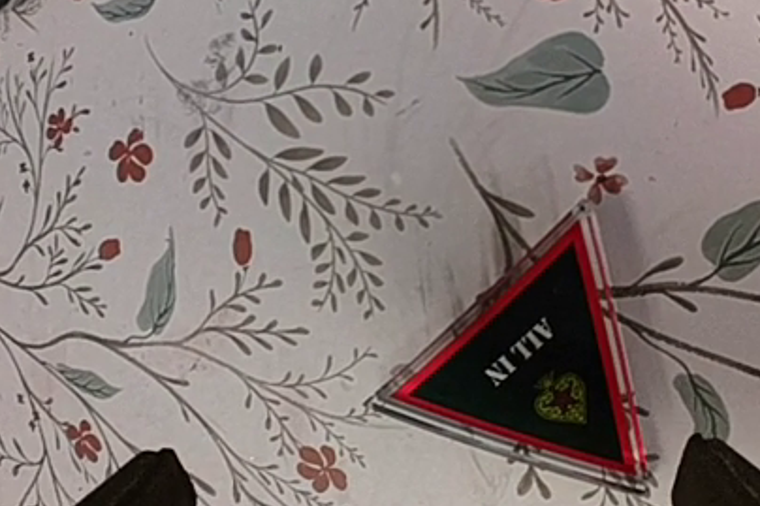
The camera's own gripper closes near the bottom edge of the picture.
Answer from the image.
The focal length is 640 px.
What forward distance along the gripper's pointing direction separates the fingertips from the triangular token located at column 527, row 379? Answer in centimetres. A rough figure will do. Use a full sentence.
The triangular token located at column 527, row 379 lies ahead of the gripper tips, along the gripper axis, by 4 centimetres.

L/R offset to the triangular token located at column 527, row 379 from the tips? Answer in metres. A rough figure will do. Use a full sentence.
The side-to-side move that centers the gripper on the triangular token located at column 527, row 379 is 0.02 metres to the right.

